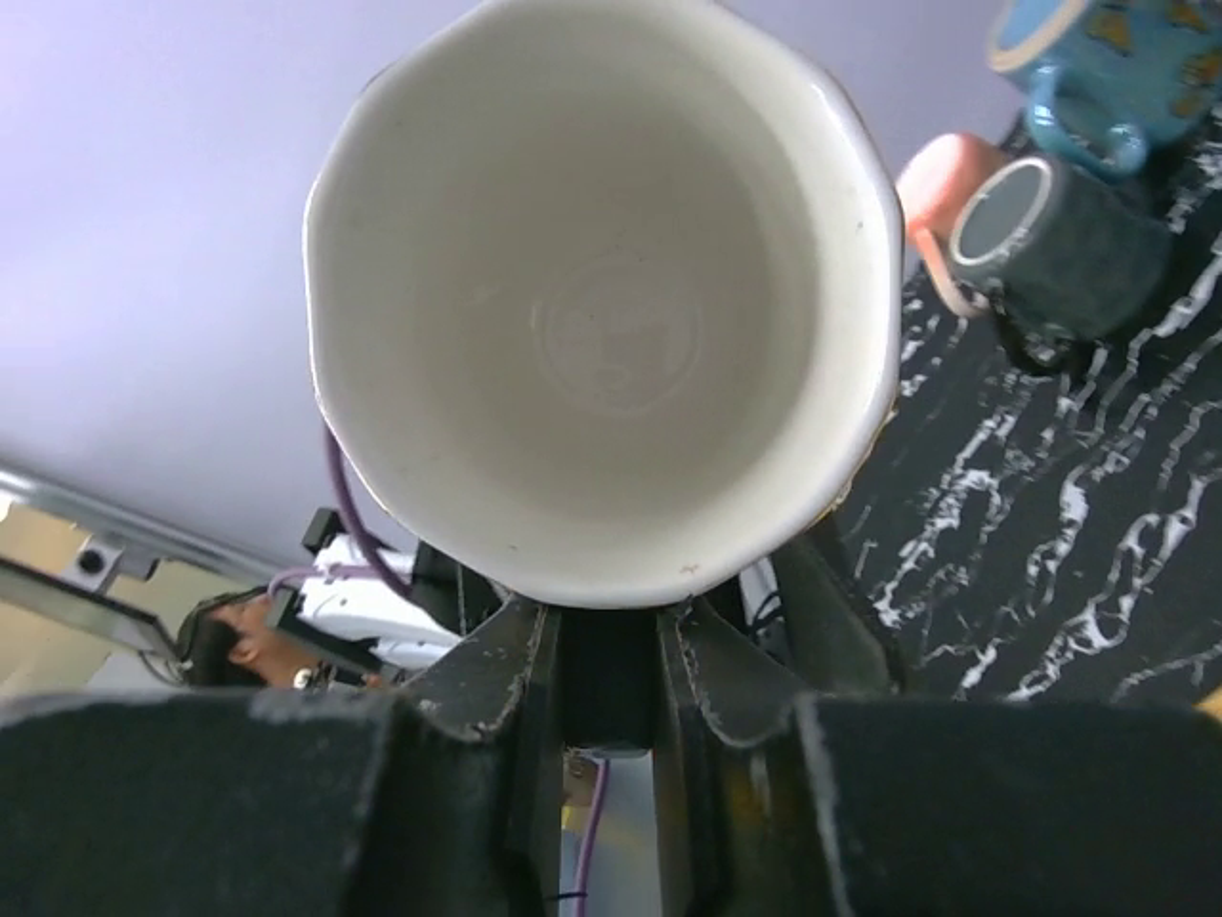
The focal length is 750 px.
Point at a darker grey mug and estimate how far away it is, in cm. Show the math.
Position in the image: (1066, 258)
Edge pixels: (1003, 170), (1116, 329)
Size in the image = √((1116 − 1003)² + (329 − 170)²) = 195 px
Real size ≈ 11.7 cm
Depth = focal length × real size ÷ size in the image = 750 × 11.7 ÷ 195 = 45.0 cm
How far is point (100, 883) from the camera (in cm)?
2.9
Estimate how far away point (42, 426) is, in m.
0.724
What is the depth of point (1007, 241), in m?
0.426
